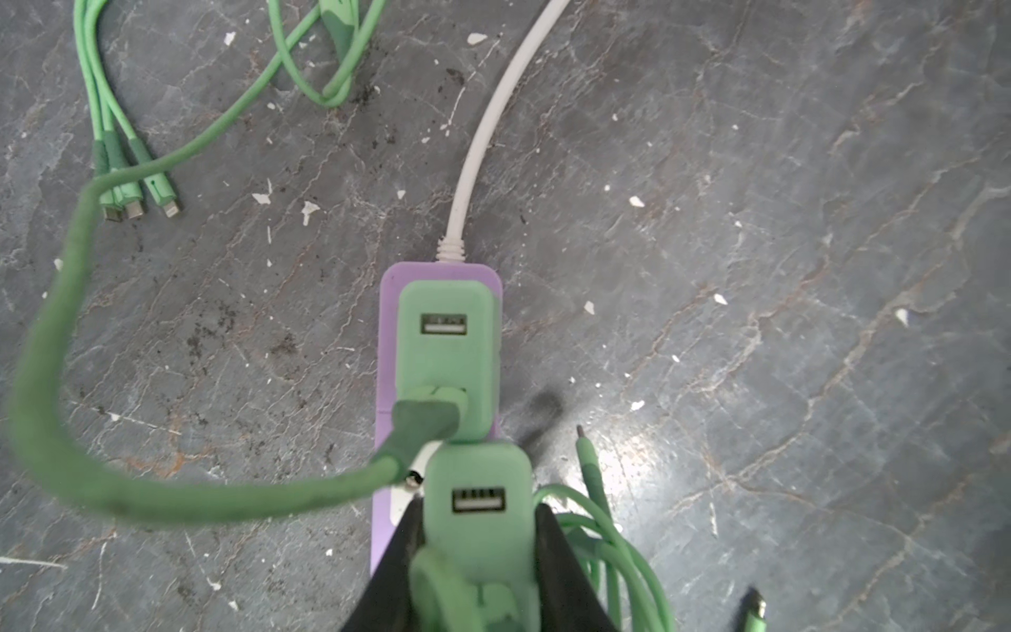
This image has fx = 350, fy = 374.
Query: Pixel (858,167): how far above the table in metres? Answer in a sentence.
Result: It's 0.000 m up.
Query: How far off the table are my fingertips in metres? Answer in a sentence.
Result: The drop is 0.074 m.
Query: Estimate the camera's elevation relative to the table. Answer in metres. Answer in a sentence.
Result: The camera is at 0.168 m.
